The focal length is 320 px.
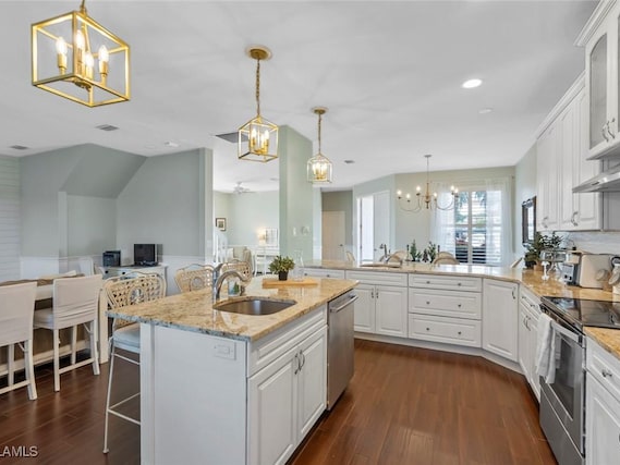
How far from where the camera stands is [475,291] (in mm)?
3474

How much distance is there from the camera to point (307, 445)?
2089mm

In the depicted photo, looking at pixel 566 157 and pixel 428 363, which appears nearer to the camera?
pixel 566 157

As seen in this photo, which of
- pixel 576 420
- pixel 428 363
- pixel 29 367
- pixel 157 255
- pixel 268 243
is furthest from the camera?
pixel 268 243

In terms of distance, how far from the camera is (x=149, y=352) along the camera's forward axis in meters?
1.70

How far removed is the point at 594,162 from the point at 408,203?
5322mm

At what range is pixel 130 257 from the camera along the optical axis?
623cm

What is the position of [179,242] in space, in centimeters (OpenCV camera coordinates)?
(-230, 17, 569)

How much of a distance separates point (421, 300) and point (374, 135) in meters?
2.36

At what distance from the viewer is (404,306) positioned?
3756 millimetres

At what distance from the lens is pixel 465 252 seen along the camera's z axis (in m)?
7.01

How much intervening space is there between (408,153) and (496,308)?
319 cm

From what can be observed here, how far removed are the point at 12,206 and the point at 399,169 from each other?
24.7ft

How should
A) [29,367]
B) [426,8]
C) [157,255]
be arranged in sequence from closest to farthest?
[426,8], [29,367], [157,255]

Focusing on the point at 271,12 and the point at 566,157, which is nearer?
the point at 271,12

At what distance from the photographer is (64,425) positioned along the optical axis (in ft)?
7.55

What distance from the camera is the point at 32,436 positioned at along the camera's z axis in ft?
7.15

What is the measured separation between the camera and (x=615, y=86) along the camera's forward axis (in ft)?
5.72

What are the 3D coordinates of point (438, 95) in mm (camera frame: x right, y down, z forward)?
(1288, -1375, 3235)

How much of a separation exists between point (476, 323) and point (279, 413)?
104 inches

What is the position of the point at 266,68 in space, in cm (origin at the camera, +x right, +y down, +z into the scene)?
(-36, -137, 269)

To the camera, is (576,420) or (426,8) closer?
(576,420)

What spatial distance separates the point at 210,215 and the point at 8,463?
3.94 m
